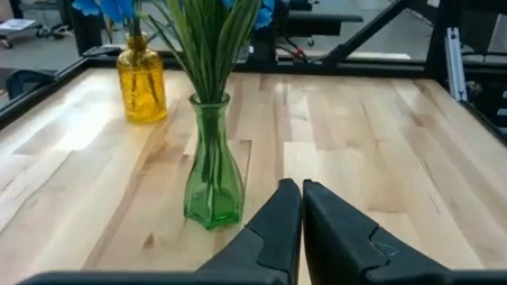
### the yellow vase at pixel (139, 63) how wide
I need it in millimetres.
60mm

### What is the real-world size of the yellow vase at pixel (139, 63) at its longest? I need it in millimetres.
I'd put the yellow vase at pixel (139, 63) at 125mm.

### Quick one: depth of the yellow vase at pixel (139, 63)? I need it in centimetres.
About 52.0cm.

